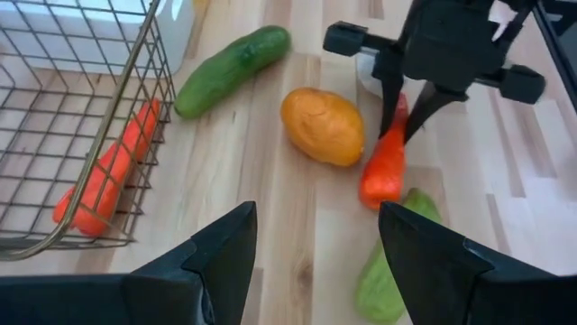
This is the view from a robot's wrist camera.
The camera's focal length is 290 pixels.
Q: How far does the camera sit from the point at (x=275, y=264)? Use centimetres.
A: 25.7 cm
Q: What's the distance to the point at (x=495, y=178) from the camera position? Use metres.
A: 0.308 m
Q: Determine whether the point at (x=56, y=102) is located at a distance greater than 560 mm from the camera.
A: no
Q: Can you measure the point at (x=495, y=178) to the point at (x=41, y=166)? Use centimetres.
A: 46.2 cm
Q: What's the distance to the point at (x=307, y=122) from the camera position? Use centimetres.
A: 26.2 cm
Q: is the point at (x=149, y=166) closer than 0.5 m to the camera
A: yes
